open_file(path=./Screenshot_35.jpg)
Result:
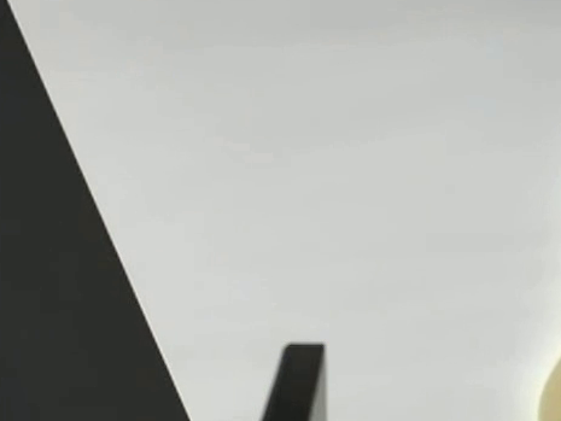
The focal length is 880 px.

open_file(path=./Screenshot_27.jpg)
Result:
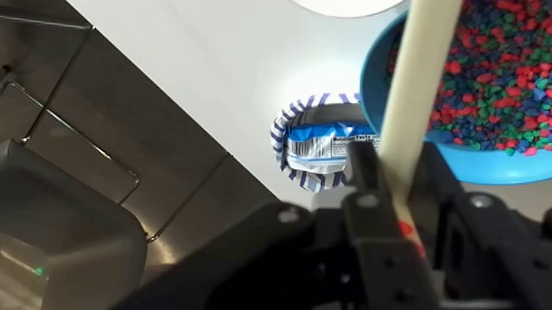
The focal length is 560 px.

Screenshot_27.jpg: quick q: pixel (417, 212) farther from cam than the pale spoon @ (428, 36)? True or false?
true
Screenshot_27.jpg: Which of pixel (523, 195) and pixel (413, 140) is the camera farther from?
pixel (523, 195)
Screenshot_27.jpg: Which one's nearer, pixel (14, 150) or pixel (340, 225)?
pixel (340, 225)
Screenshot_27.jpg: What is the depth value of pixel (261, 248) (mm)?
110 mm
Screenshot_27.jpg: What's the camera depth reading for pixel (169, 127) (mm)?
1755 mm
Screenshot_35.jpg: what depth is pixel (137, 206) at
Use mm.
256 mm
